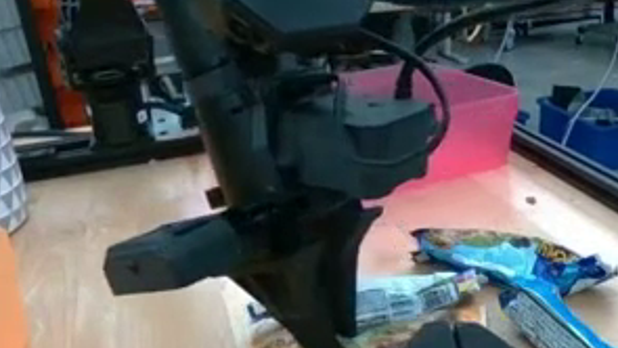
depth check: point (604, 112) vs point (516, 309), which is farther Point (604, 112).
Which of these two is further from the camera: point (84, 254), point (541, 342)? Point (84, 254).
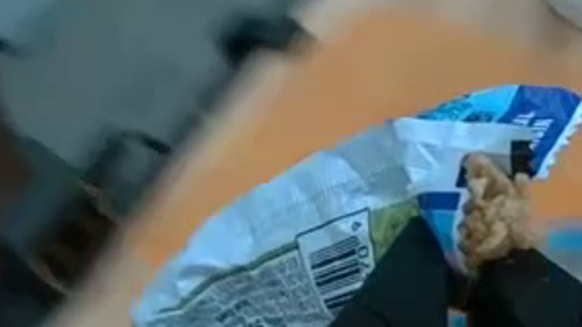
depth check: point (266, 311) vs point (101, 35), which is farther Point (101, 35).
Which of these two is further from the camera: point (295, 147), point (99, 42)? Point (99, 42).
